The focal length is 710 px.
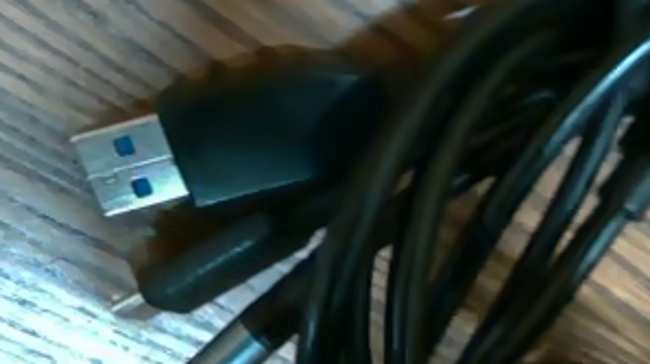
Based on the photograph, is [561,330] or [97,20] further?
[561,330]

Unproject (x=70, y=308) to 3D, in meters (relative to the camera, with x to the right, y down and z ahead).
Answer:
(-0.039, 0.020, 0.116)

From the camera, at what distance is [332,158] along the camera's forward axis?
0.097 meters

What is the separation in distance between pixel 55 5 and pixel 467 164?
59mm

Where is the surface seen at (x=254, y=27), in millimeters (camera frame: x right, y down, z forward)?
(-10, -22, 102)

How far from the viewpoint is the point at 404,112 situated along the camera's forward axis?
0.084 m

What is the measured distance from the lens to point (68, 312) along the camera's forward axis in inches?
4.58

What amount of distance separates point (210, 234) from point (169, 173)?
0.013 m

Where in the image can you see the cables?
(256, 138)

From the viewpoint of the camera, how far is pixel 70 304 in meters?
0.116

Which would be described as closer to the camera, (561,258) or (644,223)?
(561,258)

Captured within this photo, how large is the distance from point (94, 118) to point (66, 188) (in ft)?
0.039

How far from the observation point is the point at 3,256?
0.369 ft

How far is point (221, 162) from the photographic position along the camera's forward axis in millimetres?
97

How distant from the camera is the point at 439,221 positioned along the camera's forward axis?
83 millimetres

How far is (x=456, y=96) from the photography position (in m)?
0.087
